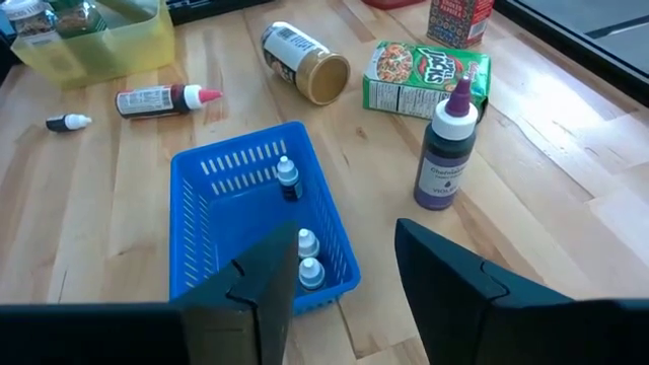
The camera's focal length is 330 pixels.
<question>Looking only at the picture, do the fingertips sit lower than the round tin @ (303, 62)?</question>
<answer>Yes.</answer>
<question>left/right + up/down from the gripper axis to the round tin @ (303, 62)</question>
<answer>To center the round tin @ (303, 62) on the tool axis, the gripper moves 31 millimetres left and 50 millimetres up.</answer>
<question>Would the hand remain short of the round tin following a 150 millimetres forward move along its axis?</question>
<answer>Yes.</answer>
